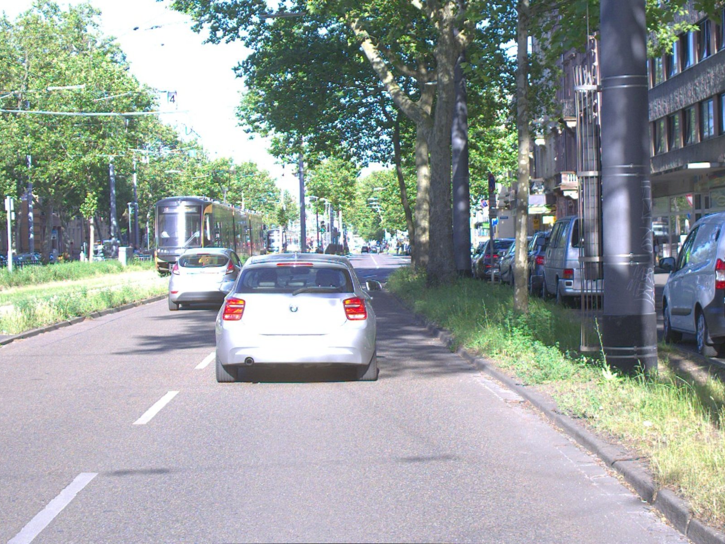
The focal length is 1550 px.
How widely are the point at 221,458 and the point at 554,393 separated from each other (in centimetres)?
459

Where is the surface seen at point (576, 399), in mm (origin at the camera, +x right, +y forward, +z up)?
(1934, 14080, -1144)

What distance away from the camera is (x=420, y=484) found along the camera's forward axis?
10009 mm

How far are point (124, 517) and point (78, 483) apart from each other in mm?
1344

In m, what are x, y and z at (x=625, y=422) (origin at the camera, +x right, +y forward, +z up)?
(2.03, 12.00, -1.15)

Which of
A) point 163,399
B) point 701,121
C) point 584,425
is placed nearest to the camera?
point 584,425

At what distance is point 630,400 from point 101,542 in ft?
22.5

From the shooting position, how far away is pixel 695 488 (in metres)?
8.69

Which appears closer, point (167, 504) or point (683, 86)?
point (167, 504)

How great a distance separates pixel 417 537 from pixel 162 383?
30.2 feet

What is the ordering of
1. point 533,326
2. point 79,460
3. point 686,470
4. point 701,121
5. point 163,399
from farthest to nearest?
point 701,121 → point 533,326 → point 163,399 → point 79,460 → point 686,470

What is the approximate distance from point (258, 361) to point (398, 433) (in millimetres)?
3704

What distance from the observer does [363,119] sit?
2470 inches

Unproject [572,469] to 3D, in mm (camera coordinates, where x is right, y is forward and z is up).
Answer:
(1417, 10529, -1324)

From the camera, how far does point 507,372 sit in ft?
57.4

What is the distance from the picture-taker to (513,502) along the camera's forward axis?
9.33m

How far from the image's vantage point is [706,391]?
13513 millimetres

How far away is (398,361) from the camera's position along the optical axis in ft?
65.6

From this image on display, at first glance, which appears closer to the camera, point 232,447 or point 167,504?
point 167,504

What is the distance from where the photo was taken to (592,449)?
38.0 ft

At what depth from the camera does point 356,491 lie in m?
9.73

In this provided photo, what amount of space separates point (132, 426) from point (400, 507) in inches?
179

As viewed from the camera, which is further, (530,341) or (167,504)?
(530,341)
